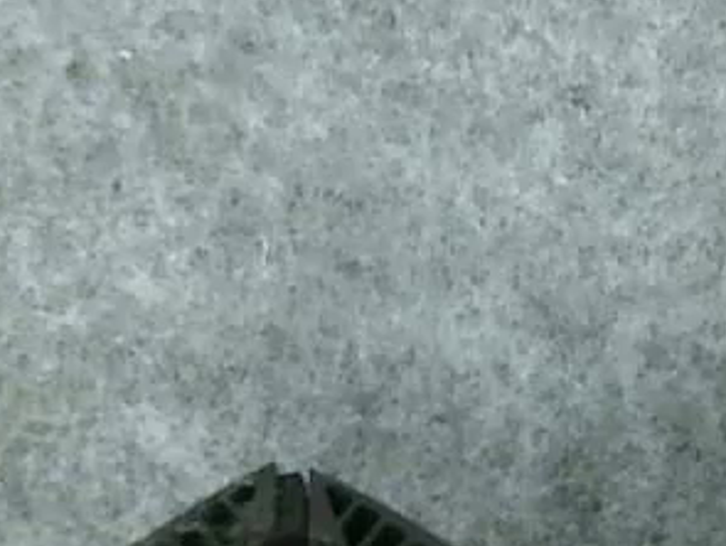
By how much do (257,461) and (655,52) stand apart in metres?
0.072

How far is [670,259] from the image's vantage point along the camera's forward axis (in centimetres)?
14.1

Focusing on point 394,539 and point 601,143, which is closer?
point 394,539

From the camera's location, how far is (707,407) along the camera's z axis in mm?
139

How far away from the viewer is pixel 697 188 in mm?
142

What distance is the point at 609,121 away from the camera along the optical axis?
0.143 metres

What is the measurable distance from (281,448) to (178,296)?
23 millimetres

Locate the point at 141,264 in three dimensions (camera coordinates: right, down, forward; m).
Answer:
(-0.027, -0.001, 0.138)

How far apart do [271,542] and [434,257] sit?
0.043 metres

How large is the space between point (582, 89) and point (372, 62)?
27 mm

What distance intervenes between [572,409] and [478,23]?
5.0cm

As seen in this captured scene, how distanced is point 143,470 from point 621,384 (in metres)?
0.060

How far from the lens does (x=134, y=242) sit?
138 mm

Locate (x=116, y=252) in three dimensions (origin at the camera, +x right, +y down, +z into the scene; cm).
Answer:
(-3.0, -0.2, 13.8)

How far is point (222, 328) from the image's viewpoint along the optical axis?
137 mm

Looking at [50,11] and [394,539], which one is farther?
[50,11]

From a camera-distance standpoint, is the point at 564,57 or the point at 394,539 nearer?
the point at 394,539

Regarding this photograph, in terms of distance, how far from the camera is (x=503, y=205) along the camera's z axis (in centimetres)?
14.1

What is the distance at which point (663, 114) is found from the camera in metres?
0.143

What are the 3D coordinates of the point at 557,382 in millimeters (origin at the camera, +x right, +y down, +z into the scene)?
(24, 14, 139)

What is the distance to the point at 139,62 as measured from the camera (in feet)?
0.462
